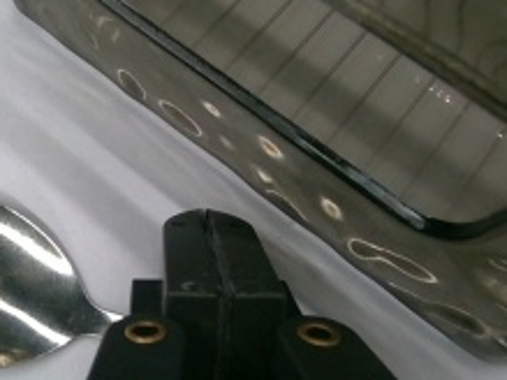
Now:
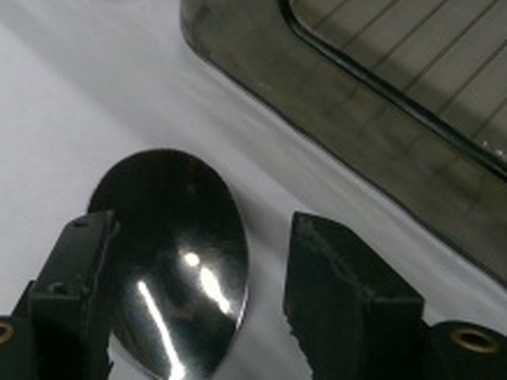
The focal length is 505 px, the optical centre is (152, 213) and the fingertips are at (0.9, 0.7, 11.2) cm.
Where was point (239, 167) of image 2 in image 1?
[77, 142]
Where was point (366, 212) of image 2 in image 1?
[205, 180]
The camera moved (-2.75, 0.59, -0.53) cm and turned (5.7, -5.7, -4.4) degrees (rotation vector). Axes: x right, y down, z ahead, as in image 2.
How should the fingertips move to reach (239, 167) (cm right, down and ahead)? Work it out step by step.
Match in image 1: (77, 142)
Lens distortion: small
With the camera's turn undone = (77, 142) rotated by (-5.7, 5.7, 4.4) degrees = (132, 190)
Disparity in x = 132 - 239 = -107 px
Pixels from centre = 132 - 152 = -20 px
Depth = (focal length * move right - pixels from centre * move ahead) / disparity = (505 * (-2.75) - (-20) * (-0.53)) / (-107) = (-1388.75 - 10.6) / (-107) = -1399.35 / (-107) = 13.1 cm
Right of the camera = (x - centre x) * depth / focal length = (239 - 152) * 13.1 / 505 = 2.3 cm
Down from the camera = (y - centre y) * depth / focal length = (167 - 213) * 13.1 / 505 = -1.2 cm
Offset = (right, down, depth) - fingertips = (2.3, -1.2, 13.1) - (0.9, 0.7, 11.2) = (1.4, -1.9, 1.9) cm
Between the fingers? no
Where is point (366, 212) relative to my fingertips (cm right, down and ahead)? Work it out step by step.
Match in image 1: (205, 180)
Lens distortion: small
With the camera's turn undone = (205, 180) rotated by (-5.7, 5.7, 4.4) degrees = (257, 236)
Disparity in x = 257 - 366 = -109 px
Pixels from centre = 257 - 152 = 105 px
Depth = (focal length * move right - pixels from centre * move ahead) / disparity = (505 * (-2.75) - 105 * (-0.53)) / (-109) = (-1388.75 - (-55.65)) / (-109) = -1333.1 / (-109) = 12.2 cm
Right of the camera = (x - centre x) * depth / focal length = (366 - 152) * 12.2 / 505 = 5.2 cm
Down from the camera = (y - centre y) * depth / focal length = (212 - 213) * 12.2 / 505 = 0.0 cm
Offset = (right, down, depth) - fingertips = (5.2, 0.0, 12.2) - (0.9, 0.7, 11.2) = (4.3, -0.7, 1.0) cm
Between the fingers? maybe
